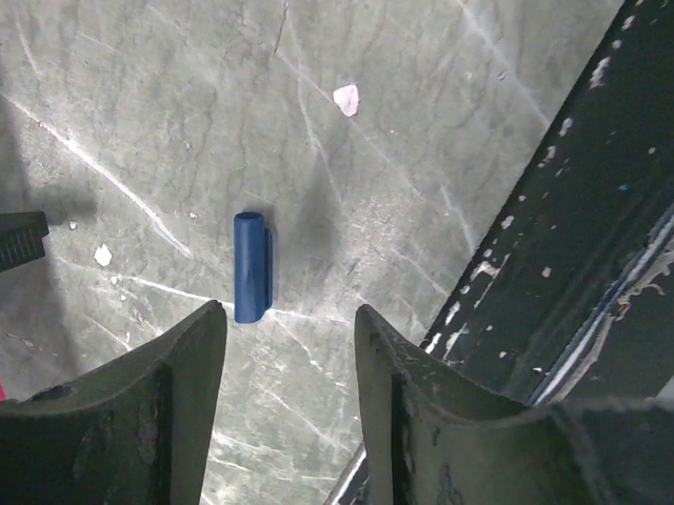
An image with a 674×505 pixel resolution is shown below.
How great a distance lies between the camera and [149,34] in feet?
0.461

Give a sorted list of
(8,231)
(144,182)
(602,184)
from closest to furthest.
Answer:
(8,231) → (144,182) → (602,184)

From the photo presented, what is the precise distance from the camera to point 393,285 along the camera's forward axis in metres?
0.185

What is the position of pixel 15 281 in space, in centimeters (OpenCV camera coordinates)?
(-12.2, 1.1, 16.4)

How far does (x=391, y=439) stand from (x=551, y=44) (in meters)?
0.143

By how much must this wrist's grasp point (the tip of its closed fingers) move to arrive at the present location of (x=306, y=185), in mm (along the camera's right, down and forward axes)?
(4, -43, 17)

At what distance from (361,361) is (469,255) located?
7.7 cm

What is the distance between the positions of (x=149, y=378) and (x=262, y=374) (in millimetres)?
115

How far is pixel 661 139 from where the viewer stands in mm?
174

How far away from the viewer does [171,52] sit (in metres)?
0.143

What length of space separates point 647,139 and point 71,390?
19.9 centimetres

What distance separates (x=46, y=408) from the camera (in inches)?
2.38

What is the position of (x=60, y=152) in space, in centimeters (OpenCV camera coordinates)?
(-9.5, -3.5, 15.0)

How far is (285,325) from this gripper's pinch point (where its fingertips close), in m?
0.039

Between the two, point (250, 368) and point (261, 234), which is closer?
point (261, 234)

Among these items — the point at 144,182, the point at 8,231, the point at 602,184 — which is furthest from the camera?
the point at 602,184

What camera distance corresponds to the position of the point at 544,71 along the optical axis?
16.1 centimetres

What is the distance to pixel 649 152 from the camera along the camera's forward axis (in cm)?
17.6

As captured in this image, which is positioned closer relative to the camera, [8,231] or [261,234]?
[8,231]

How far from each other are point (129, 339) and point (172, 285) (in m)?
0.031

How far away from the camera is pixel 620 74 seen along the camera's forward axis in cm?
16.4

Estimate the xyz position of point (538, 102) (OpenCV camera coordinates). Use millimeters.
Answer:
(71, -53, 165)

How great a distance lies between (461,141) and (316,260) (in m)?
0.069

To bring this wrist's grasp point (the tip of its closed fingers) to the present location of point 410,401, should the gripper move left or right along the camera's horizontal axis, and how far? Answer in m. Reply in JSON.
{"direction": "right", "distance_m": 0.027}

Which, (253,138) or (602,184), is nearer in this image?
(253,138)

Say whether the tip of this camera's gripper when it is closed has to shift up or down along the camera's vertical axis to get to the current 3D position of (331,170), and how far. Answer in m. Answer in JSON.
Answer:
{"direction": "up", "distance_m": 0.048}

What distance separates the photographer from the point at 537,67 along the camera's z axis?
160mm
